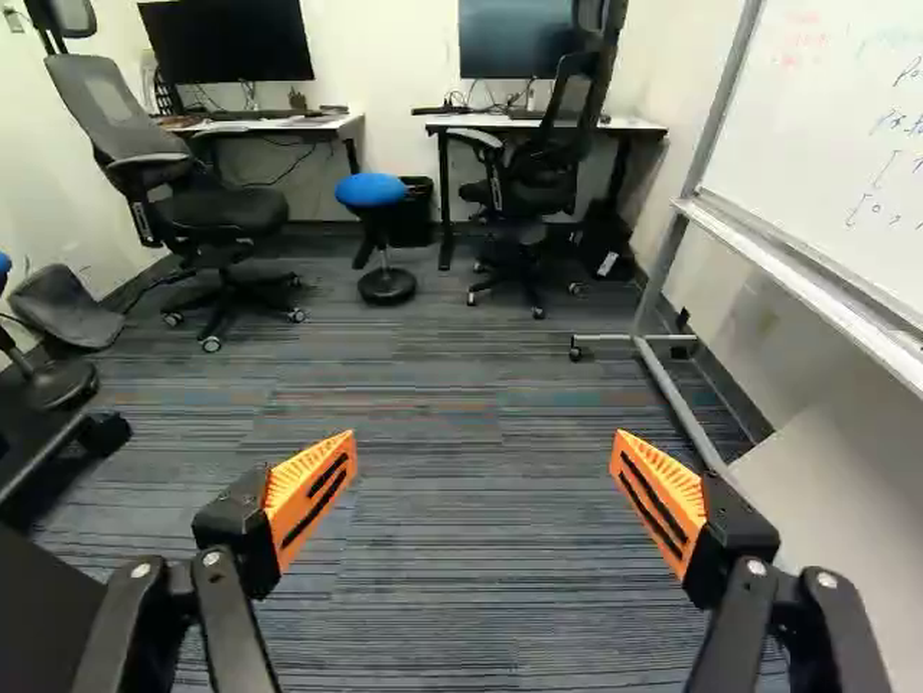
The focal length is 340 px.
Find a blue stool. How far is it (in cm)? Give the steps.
Pixel: (369, 195)
Endpoints: (368, 174), (382, 303)
Size in the image = √((382 − 368)² + (303 − 174)²) = 130 px
Real size ≈ 60.5 cm
Depth = focal length × real size ÷ size in the image = 340 × 60.5 ÷ 130 = 158.2 cm
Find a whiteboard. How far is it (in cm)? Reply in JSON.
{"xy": [818, 150], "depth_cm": 69.2}
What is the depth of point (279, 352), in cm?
157.8
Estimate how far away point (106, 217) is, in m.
1.790
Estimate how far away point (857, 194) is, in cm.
62.0
